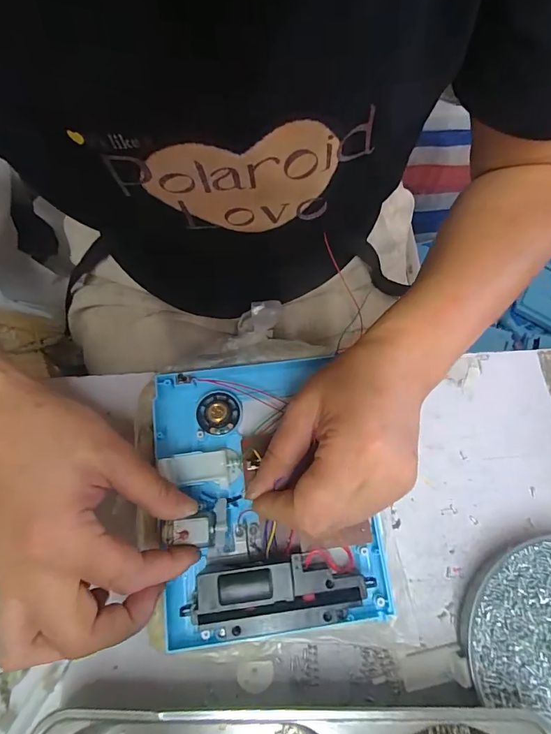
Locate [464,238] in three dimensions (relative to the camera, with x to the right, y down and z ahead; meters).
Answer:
(0.125, -0.085, 0.264)

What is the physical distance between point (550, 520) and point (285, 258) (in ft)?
0.983

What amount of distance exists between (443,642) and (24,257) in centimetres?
53.5

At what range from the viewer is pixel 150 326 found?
38.2cm

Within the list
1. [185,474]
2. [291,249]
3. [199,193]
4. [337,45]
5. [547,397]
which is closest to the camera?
[337,45]

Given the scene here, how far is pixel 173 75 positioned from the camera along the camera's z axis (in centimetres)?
18.1

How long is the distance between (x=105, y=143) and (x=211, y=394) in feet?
0.494

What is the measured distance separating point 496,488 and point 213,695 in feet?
0.779

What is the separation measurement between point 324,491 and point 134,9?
215mm

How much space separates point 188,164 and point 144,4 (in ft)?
0.190

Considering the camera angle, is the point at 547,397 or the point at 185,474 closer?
the point at 185,474

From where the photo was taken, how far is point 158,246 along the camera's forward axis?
357 millimetres

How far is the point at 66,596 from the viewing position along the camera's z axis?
182 millimetres

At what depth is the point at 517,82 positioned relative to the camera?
0.220 meters

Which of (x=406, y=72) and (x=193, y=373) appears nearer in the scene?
(x=406, y=72)

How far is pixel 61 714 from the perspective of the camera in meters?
0.212

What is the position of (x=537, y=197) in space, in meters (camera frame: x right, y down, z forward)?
(0.176, -0.113, 0.267)

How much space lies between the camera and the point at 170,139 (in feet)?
0.617

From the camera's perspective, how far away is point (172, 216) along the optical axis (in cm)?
35.6

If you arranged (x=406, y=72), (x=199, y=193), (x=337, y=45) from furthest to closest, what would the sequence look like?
(x=199, y=193) → (x=406, y=72) → (x=337, y=45)

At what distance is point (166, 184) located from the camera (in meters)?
0.215

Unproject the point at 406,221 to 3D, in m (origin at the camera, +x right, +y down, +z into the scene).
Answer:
(0.148, -0.164, 0.454)

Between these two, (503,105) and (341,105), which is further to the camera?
(503,105)
